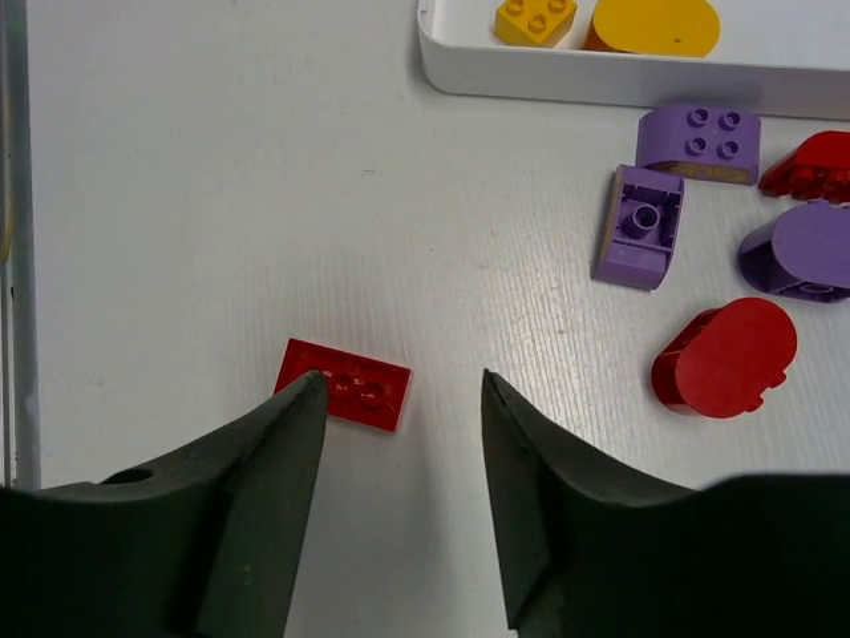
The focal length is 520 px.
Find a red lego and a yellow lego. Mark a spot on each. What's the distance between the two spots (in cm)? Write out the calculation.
Red lego: at (367, 388), depth ≈ 25.9 cm
Yellow lego: at (526, 23), depth ≈ 27.9 cm
Gap across the image ≈ 21.2 cm
Depth gap = 27.9 − 25.9 = 2.0 cm
Distance = √(gap across the image² + depth gap²) = √(21.2² + 2.0²) = 21.3 cm
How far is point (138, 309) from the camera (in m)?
0.293
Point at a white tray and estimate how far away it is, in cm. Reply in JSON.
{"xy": [789, 76], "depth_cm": 25.1}
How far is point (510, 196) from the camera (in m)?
0.289
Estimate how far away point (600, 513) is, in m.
0.053
